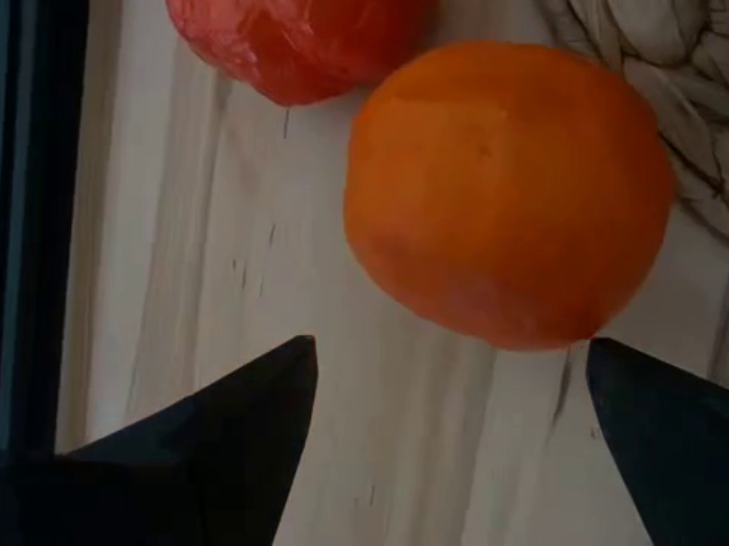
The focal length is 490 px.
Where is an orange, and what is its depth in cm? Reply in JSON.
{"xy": [509, 188], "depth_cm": 9.0}
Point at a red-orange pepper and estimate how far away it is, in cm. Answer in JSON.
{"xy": [295, 38], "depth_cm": 12.2}
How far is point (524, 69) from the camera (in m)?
0.095
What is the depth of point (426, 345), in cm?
15.5
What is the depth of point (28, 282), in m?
0.191
